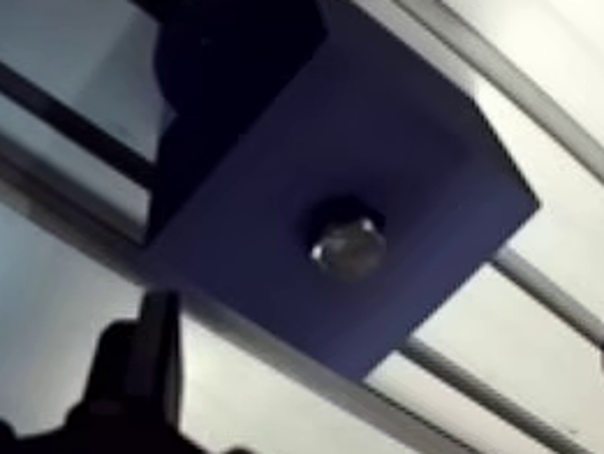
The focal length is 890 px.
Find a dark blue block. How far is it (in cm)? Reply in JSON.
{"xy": [327, 133], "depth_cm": 21.3}
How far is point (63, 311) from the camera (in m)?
0.307
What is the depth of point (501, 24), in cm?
27.1
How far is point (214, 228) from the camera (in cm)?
22.4
